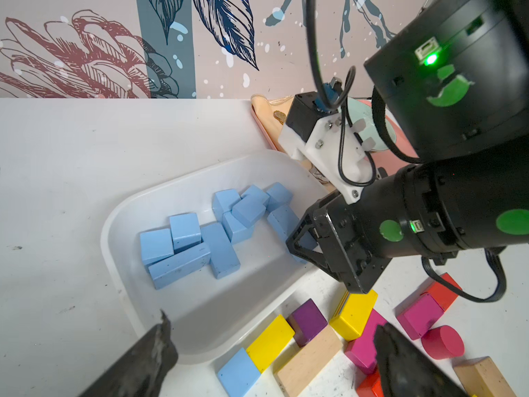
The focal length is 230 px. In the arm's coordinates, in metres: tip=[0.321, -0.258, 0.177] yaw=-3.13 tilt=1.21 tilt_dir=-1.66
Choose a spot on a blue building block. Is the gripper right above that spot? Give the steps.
Blue building block: pixel (239, 375)
Spot straight below the gripper: (225, 381)
Gap right in the picture ≈ 0.012 m
Gap up in the picture ≈ 0.005 m
Picture right, in the arm's axes = (cos(yaw), sin(yaw)) = (cos(-3.13), sin(-3.13)) = (-1.000, -0.012)
Picture up, in the arm's axes = (-sin(yaw), cos(yaw)) = (0.012, -1.000)
Move = gap right * picture right + gap up * picture up = 0.012 * (-1.000, -0.012) + 0.005 * (0.012, -1.000) = (-0.012, -0.005) m
Goal = tip + move = (0.321, -0.258) + (-0.012, -0.005) = (0.309, -0.263) m
Distance to move = sqrt((-0.012)^2 + (-0.005)^2) = 0.013 m
Lined up (within 0.02 m)? 0.013 < 0.02, so yes
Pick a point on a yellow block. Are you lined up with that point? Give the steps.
Yellow block: pixel (269, 345)
Spot straight below the gripper: (225, 381)
Gap right in the picture ≈ 0.040 m
Gap up in the picture ≈ 0.029 m
Picture right, in the arm's axes = (cos(yaw), sin(yaw)) = (cos(-3.13), sin(-3.13)) = (-1.000, -0.012)
Picture up, in the arm's axes = (-sin(yaw), cos(yaw)) = (0.012, -1.000)
Move = gap right * picture right + gap up * picture up = 0.040 * (-1.000, -0.012) + 0.029 * (0.012, -1.000) = (-0.040, -0.029) m
Goal = tip + move = (0.321, -0.258) + (-0.040, -0.029) = (0.281, -0.287) m
Distance to move = sqrt((-0.040)^2 + (-0.029)^2) = 0.049 m
Lined up (within 0.02 m)? 0.049 >= 0.02, so no
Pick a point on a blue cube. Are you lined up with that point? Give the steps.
Blue cube: pixel (184, 224)
Spot straight below the gripper: (225, 381)
Gap right in the picture ≈ -0.066 m
Gap up in the picture ≈ 0.133 m
Picture right, in the arm's axes = (cos(yaw), sin(yaw)) = (cos(-3.13), sin(-3.13)) = (-1.000, -0.012)
Picture up, in the arm's axes = (-sin(yaw), cos(yaw)) = (0.012, -1.000)
Move = gap right * picture right + gap up * picture up = -0.066 * (-1.000, -0.012) + 0.133 * (0.012, -1.000) = (0.068, -0.132) m
Goal = tip + move = (0.321, -0.258) + (0.068, -0.132) = (0.389, -0.390) m
Distance to move = sqrt(0.068^2 + (-0.132)^2) = 0.148 m
Lined up (within 0.02 m)? 0.148 >= 0.02, so no
